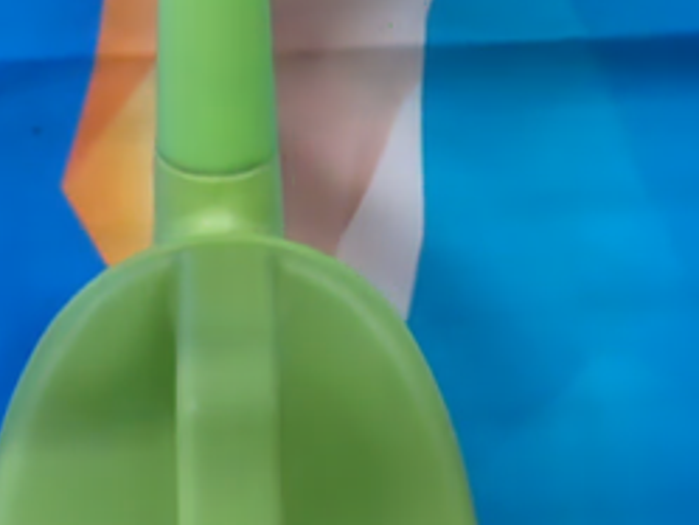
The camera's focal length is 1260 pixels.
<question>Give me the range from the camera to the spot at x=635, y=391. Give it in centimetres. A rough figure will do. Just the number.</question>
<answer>49</answer>
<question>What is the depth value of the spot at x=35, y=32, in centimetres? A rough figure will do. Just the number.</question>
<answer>44</answer>
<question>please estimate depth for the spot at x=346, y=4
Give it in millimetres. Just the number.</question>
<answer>449</answer>
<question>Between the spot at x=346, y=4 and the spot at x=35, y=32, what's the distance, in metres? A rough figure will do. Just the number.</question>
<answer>0.11</answer>
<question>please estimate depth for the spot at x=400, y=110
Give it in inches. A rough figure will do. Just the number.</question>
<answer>18</answer>
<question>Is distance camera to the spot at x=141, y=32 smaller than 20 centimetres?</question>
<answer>Nope</answer>
